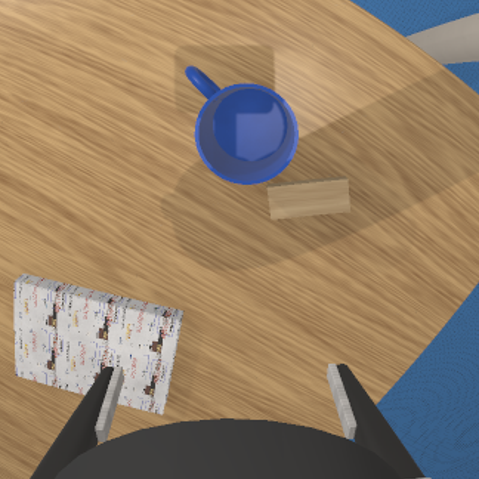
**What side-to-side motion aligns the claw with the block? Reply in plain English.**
The lateral move that lines the hand up with the block is 8.5 centimetres to the right.

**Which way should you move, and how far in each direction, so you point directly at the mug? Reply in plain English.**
The in-plane displacement between the gripper axis and the mug amounts to 2.0 centimetres to the right and 3.5 centimetres up.

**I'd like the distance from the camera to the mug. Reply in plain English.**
Looking through the camera, the mug is about 44.3 centimetres away.

